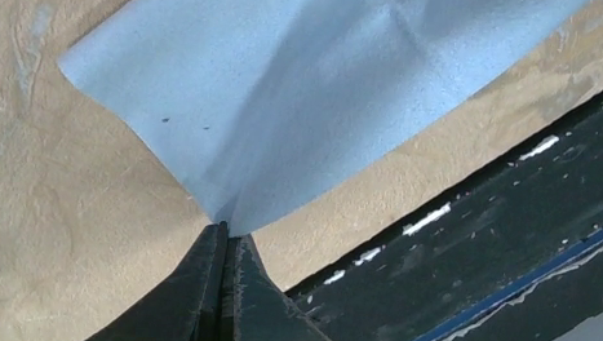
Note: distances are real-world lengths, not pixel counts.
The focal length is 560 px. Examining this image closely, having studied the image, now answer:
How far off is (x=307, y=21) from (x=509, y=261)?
0.13 meters

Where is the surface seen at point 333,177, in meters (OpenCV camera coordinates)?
(0.008, 0.002, 0.153)

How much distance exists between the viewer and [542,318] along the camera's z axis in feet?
0.80

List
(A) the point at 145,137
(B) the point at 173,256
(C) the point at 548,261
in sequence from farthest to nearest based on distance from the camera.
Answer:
(C) the point at 548,261, (B) the point at 173,256, (A) the point at 145,137

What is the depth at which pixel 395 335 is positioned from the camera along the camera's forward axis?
0.742ft

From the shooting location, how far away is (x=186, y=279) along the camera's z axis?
0.339ft

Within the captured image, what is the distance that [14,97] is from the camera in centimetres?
12.6

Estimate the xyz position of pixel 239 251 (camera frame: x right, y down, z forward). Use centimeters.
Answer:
(-1.4, 1.8, 12.1)

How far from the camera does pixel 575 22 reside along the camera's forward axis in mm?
164

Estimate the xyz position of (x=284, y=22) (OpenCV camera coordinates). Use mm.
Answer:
(-4, -36, 133)

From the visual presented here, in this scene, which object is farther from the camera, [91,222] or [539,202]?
[539,202]

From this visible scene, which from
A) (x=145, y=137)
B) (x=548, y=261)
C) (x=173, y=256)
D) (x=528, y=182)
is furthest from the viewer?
(x=548, y=261)

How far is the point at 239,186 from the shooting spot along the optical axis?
0.16 metres

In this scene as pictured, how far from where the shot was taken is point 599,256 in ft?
0.74

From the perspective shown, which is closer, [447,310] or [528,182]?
[528,182]

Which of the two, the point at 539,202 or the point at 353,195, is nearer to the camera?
the point at 353,195

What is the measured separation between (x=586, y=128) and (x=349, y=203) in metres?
0.08

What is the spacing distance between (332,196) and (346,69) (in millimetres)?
49

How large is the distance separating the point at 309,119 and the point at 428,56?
0.111 ft

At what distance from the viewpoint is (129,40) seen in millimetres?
123

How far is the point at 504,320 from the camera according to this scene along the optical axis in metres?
0.23
